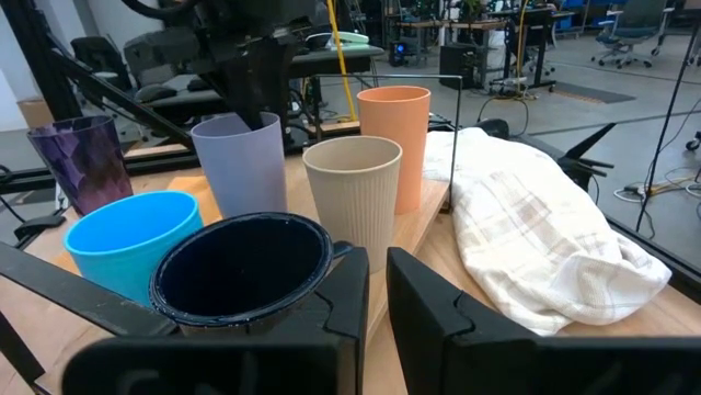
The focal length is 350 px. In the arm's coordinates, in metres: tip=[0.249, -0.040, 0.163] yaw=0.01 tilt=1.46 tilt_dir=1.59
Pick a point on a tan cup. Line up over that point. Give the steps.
Tan cup: pixel (351, 203)
Where the gripper would land: below the picture
Offset right in the picture ≈ -0.012 m
Offset up in the picture ≈ 0.154 m
Picture right, in the arm's axes = (cos(yaw), sin(yaw)) = (cos(0.01), sin(0.01)) = (1.000, 0.010)
Picture up, in the arm's axes = (-sin(yaw), cos(yaw)) = (-0.010, 1.000)
Move = offset right · picture right + offset up · picture up = -0.012 · (1.000, 0.010) + 0.154 · (-0.010, 1.000) = (-0.014, 0.154) m
Goal = tip + move = (0.249, -0.040) + (-0.014, 0.154) = (0.235, 0.114) m
Distance to move = √((-0.014)² + 0.154²) = 0.155 m
Lined up before moving (within 0.02 m)? 0.155 ≥ 0.02, so no
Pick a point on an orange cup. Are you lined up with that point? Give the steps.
Orange cup: pixel (411, 143)
Where the gripper would land: below the picture
Offset right in the picture ≈ 0.050 m
Offset up in the picture ≈ 0.260 m
Picture right, in the arm's axes = (cos(yaw), sin(yaw)) = (cos(0.01), sin(0.01)) = (1.000, 0.010)
Picture up, in the arm's axes = (-sin(yaw), cos(yaw)) = (-0.010, 1.000)
Move = offset right · picture right + offset up · picture up = 0.050 · (1.000, 0.010) + 0.260 · (-0.010, 1.000) = (0.047, 0.261) m
Goal = tip + move = (0.249, -0.040) + (0.047, 0.261) = (0.296, 0.221) m
Distance to move = √(0.047² + 0.261²) = 0.265 m
Lined up (within 0.02 m)? 0.265 ≥ 0.02, so no
